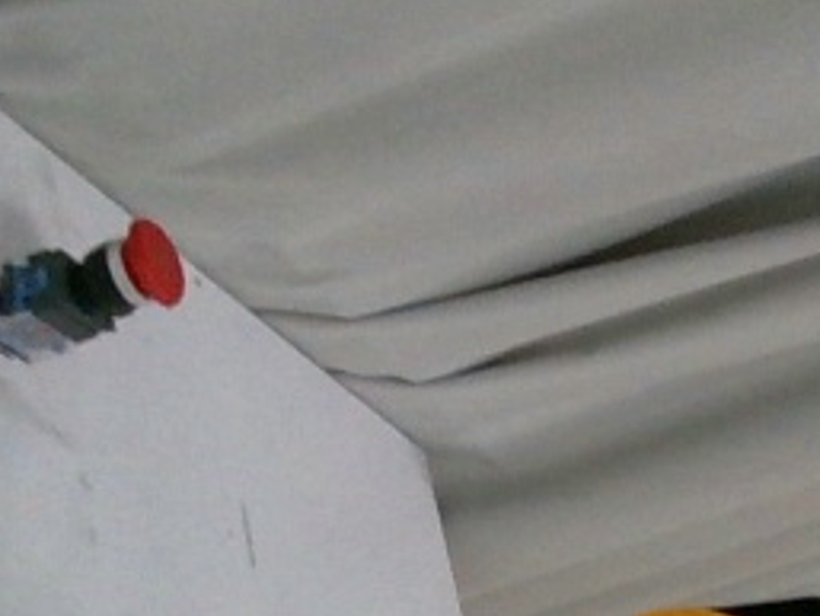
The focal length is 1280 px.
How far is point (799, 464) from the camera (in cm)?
106.5
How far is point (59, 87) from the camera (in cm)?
55.4
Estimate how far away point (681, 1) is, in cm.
57.6
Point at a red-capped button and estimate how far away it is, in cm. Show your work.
Pixel: (94, 282)
Edge pixels: (66, 251), (94, 336)
Size in the image = sqrt((94 - 66)^2 + (336 - 251)^2) = 89 px
Real size ≈ 3.6 cm
Distance from the camera = focal length * real size / size in the image = 1280 * 3.6 / 89 = 51.8 cm
